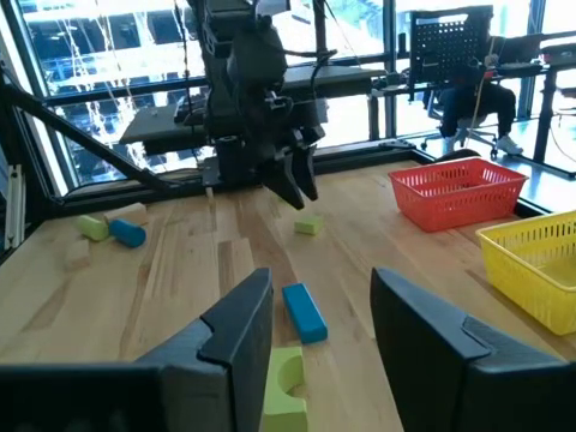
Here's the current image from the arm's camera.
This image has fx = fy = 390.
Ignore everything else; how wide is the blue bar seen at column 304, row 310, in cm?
2.7 cm
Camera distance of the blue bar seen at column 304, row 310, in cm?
36.5 cm
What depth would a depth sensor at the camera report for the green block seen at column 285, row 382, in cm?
29.4 cm
